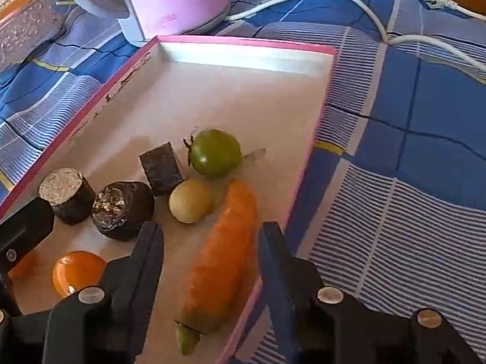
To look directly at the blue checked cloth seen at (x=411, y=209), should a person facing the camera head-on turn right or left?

Left.

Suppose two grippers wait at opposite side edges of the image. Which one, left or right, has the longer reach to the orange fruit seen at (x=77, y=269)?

Right.

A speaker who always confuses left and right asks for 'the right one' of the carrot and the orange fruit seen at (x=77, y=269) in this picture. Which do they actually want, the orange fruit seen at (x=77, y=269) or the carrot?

The orange fruit.

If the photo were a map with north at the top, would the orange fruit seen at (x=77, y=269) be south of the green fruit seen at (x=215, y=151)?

Yes.

